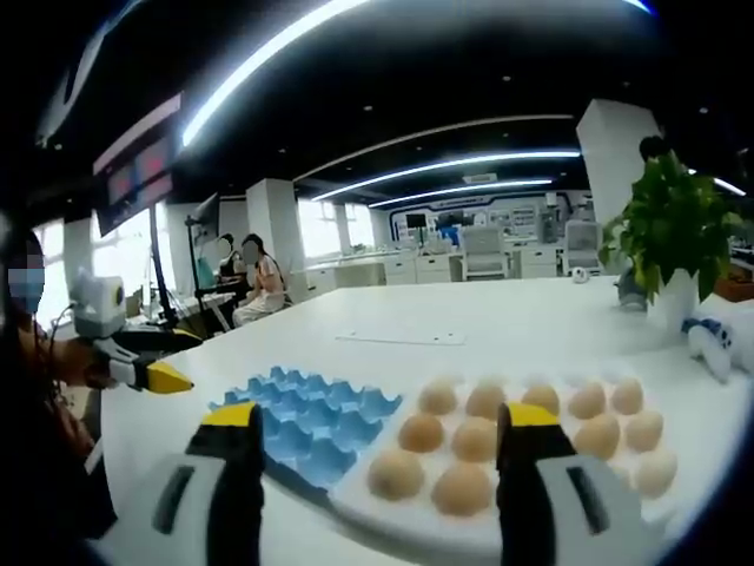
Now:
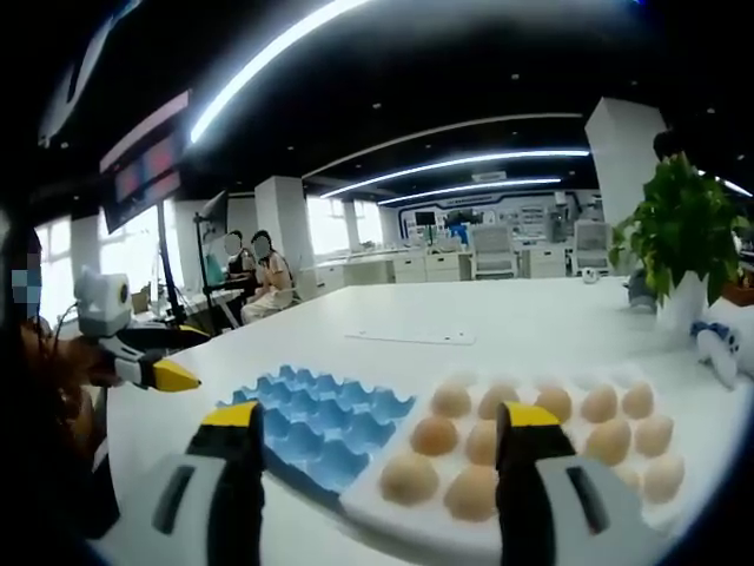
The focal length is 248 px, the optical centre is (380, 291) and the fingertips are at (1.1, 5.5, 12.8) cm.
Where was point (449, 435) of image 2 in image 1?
[436, 432]
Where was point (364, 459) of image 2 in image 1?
[352, 456]
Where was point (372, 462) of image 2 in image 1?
[360, 459]
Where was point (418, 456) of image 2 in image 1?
[405, 453]
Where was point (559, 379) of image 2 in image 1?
[547, 377]
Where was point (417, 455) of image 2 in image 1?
[404, 452]
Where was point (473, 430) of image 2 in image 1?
[459, 428]
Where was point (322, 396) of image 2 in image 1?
[311, 396]
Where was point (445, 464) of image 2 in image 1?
[432, 460]
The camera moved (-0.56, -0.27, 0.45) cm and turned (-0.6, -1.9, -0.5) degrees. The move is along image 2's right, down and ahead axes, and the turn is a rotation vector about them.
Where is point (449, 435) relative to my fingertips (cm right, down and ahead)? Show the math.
Same point in image 1: (436, 432)
Lens distortion: too large to triangulate
Depth by eye ≈ 17.0 cm
Right of the camera ≈ 5.6 cm
Down from the camera ≈ 11.6 cm
Offset = (right, down, depth) - fingertips = (5.6, 11.6, 17.0) - (1.1, 5.5, 12.8) = (4.5, 6.1, 4.2) cm
Between the fingers? no
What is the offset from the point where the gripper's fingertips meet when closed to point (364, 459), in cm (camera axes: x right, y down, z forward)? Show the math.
Same point in image 1: (352, 456)
Lens distortion: too large to triangulate
Depth by eye ≈ 17.3 cm
Right of the camera ≈ -1.3 cm
Down from the camera ≈ 14.1 cm
Offset = (right, down, depth) - fingertips = (-1.3, 14.1, 17.3) - (1.1, 5.5, 12.8) = (-2.4, 8.6, 4.5) cm
Between the fingers? no
